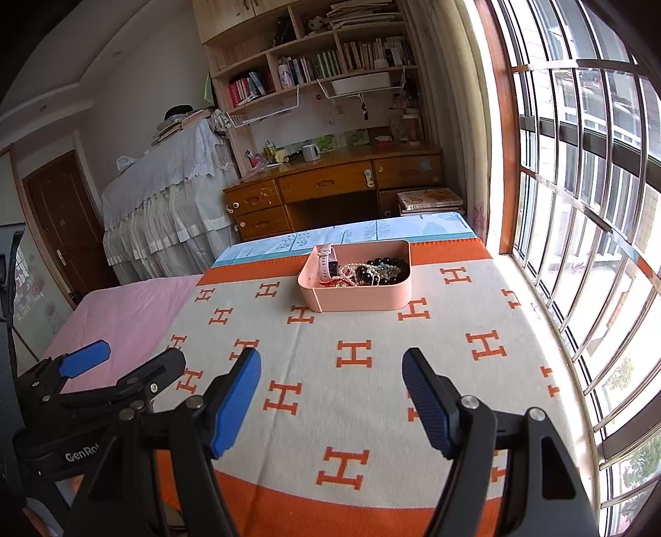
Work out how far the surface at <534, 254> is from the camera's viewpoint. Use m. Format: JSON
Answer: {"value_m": 0.742}
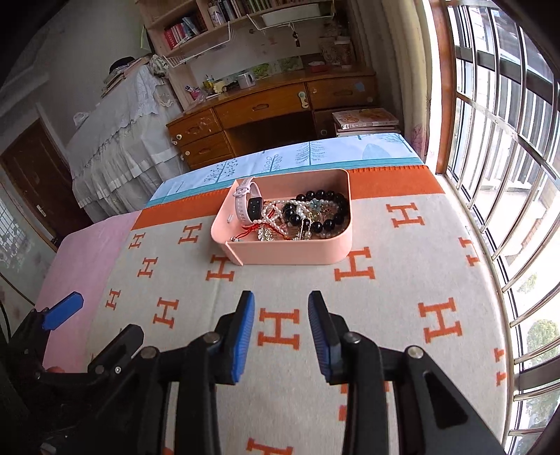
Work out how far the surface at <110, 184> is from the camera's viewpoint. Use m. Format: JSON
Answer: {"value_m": 1.242}
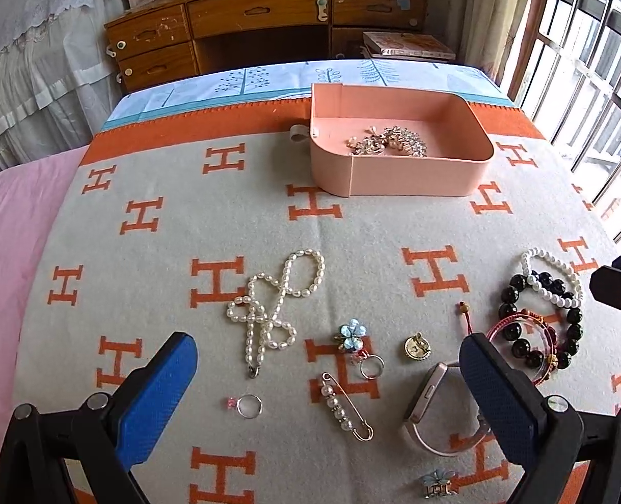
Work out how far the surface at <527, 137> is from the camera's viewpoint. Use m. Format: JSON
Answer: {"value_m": 0.333}
